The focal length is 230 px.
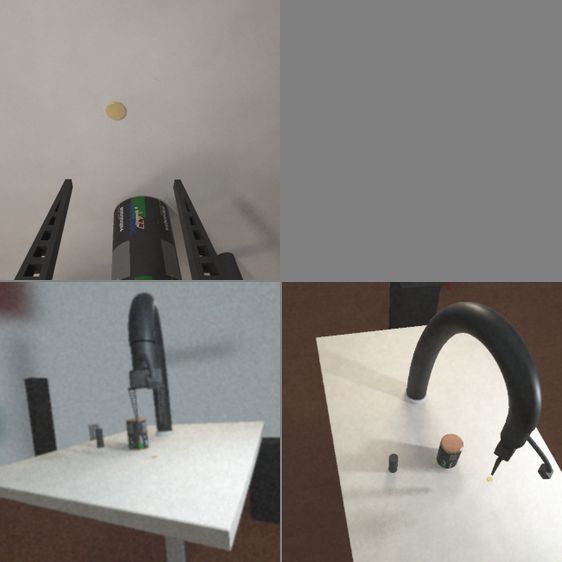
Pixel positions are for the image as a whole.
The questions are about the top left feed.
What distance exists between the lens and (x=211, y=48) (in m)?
0.199

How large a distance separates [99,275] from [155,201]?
226 millimetres

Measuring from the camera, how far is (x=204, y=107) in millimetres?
231

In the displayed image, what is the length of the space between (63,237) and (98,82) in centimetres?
24.9

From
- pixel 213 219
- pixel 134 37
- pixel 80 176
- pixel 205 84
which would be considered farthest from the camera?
pixel 213 219

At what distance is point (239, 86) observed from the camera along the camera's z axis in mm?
221

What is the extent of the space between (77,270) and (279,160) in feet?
1.182

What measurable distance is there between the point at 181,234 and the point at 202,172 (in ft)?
0.413

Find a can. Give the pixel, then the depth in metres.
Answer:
(143, 242), 0.243 metres

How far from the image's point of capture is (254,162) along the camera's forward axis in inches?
10.95

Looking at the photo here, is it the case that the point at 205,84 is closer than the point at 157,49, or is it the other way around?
the point at 157,49

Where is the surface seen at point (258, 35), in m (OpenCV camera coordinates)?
(0.097, -0.086, 0.196)

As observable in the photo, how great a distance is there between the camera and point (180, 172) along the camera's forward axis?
11.02 inches

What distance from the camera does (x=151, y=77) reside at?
0.690 feet

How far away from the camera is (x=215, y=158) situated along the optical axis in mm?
271

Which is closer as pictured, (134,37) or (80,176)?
(134,37)

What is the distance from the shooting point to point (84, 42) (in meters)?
0.190

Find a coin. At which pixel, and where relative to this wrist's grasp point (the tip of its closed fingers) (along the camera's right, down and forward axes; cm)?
(115, 110), offset (-1.3, -5.6, 7.8)

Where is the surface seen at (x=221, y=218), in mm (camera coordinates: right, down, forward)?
(116, 111, 336)
